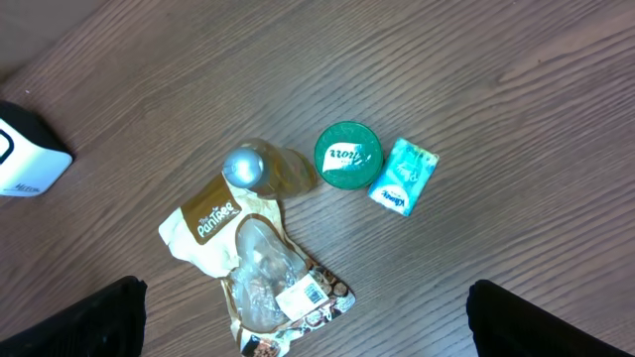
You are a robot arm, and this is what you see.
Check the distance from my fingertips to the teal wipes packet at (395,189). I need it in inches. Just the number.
10.7
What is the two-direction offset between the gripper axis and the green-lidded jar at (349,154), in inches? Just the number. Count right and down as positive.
(+1.2, +1.3)
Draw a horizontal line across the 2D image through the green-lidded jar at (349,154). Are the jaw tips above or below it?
below
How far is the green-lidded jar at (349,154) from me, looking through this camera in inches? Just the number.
11.8
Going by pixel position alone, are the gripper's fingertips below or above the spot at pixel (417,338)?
above
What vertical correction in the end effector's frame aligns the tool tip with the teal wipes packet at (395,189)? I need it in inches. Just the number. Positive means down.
+3.4
